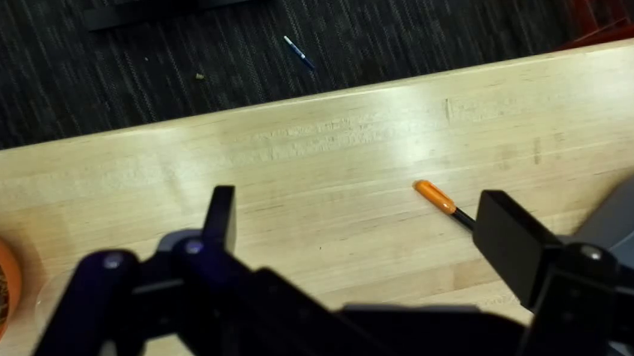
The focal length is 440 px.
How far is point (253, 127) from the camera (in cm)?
39.8
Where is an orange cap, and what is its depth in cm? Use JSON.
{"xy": [424, 187], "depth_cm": 41.0}
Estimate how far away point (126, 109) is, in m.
1.34
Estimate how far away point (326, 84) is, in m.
1.39
